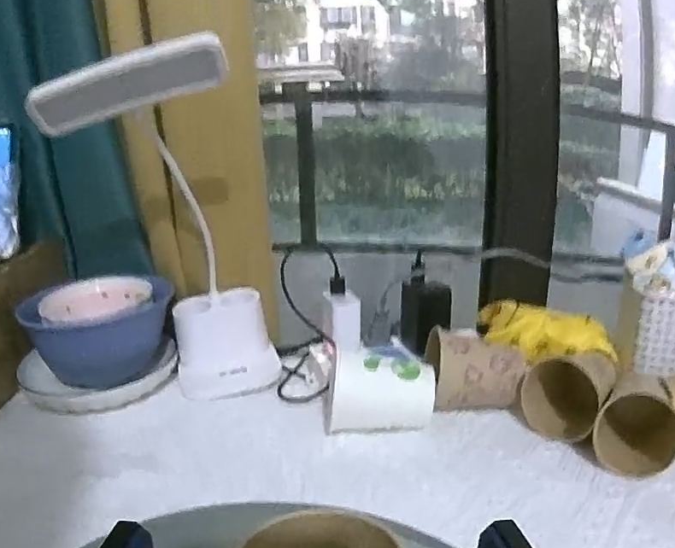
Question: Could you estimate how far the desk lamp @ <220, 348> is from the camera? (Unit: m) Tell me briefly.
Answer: It's about 0.509 m away.

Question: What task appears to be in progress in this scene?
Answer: Possibly handling or sorting cups

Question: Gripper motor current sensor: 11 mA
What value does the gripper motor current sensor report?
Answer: The gripper motor current sensor reports 11 mA.

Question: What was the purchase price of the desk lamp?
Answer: Cannot be determined from the photo

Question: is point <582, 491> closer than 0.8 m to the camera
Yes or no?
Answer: yes

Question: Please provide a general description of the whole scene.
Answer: A white surface stands before a window, with teal and mustard-yellow curtains to the left and greenery outside. On it are a white desk lamp, stacked bowls on a plate, charging devices with cables, and several cylindrical containers lying on their sides. A bright yellow crumpled item and a white lattice basket are on the right, and part of a round grey object is visible at the bottom.

